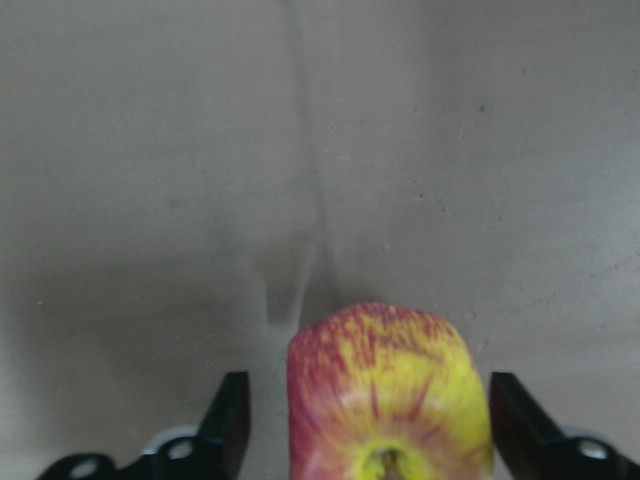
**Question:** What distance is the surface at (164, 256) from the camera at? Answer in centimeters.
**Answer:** Around 15.9 cm

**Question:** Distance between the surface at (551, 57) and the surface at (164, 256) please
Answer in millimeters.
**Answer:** Around 149 mm

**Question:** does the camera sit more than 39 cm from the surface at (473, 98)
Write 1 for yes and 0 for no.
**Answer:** 0

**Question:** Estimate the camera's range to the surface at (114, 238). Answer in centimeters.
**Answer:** Around 15.7 cm

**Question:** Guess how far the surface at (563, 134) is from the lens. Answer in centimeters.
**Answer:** Around 16.3 cm

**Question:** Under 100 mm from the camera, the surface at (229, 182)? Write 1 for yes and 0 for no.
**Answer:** 0

